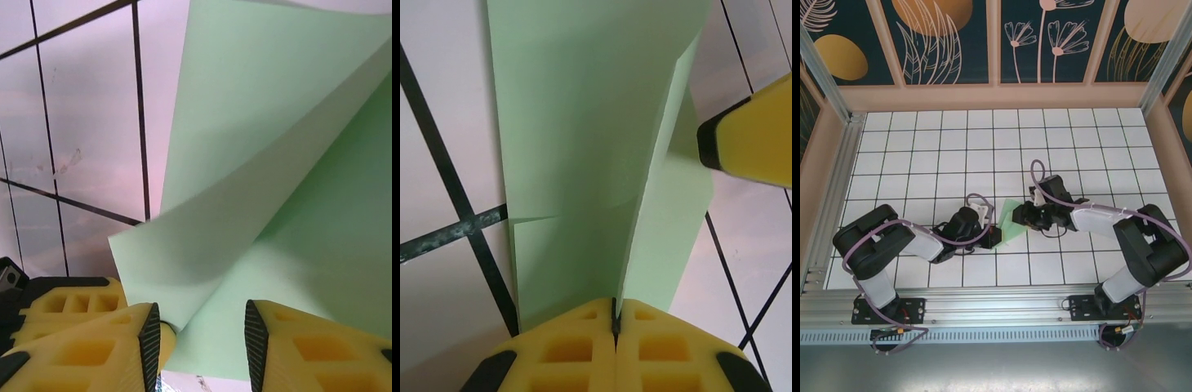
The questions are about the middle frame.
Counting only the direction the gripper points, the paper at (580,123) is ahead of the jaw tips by 40 mm.
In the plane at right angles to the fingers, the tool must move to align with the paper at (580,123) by 12 mm left and 47 mm up.
